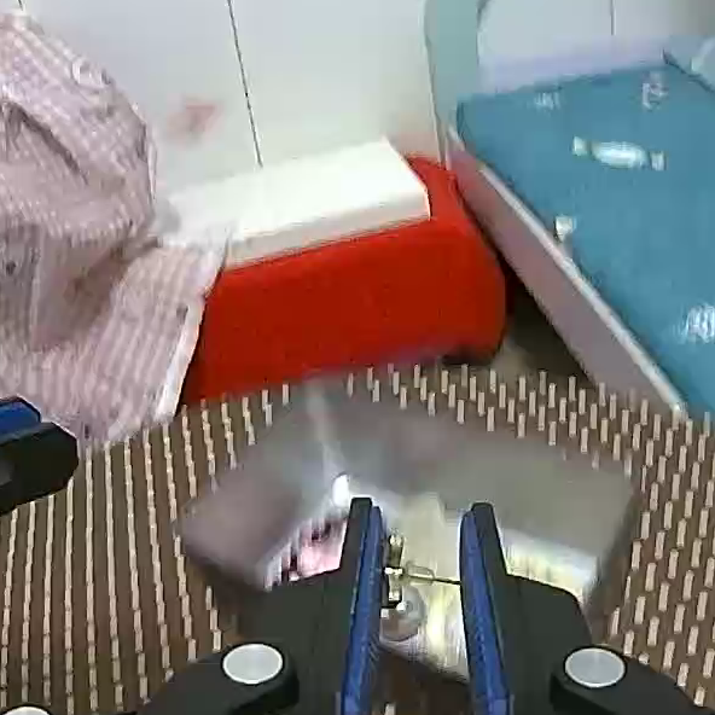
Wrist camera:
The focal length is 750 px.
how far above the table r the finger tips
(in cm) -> 15.7 cm.
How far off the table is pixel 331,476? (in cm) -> 1.8 cm.
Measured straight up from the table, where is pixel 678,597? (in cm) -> 0.0 cm.
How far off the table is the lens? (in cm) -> 26.2 cm.
